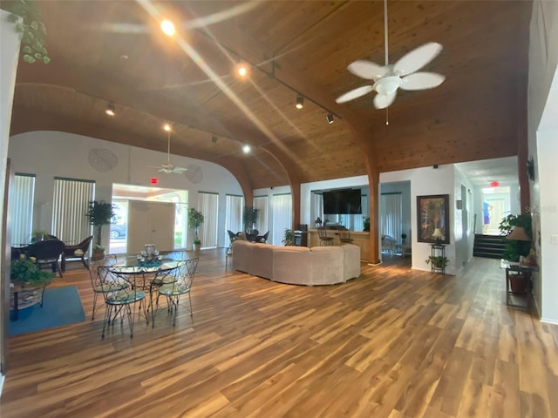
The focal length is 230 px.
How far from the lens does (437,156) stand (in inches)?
244

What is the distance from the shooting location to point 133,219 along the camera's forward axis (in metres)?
8.98

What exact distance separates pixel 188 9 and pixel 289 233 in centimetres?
773

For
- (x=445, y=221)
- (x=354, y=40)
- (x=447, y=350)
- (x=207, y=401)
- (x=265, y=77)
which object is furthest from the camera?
(x=445, y=221)

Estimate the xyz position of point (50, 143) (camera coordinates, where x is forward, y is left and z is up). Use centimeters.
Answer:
(697, 684, 197)

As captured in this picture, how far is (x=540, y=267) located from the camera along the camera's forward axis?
3350 mm

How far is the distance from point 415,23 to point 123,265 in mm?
5610

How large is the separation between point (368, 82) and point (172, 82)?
3.91 m

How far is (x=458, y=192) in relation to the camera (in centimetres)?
651

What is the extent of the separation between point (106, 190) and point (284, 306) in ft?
24.9

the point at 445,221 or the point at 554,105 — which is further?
the point at 445,221

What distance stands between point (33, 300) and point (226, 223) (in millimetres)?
7870

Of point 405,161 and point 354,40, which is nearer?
point 354,40

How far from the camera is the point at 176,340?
2.75 m

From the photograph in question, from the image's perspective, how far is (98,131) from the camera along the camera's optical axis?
7590 mm

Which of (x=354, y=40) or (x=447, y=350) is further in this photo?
(x=354, y=40)

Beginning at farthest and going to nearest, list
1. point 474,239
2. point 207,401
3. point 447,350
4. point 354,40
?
point 474,239 → point 354,40 → point 447,350 → point 207,401

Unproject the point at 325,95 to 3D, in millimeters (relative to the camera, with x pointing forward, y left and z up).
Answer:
(5086, -1017, 2481)

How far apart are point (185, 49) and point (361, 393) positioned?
4.89 m

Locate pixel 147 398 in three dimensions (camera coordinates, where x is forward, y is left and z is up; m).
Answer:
(1.84, 1.04, -1.50)

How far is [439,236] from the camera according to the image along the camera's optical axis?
626 centimetres

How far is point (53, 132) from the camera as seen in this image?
702cm

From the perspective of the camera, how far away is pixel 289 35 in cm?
352
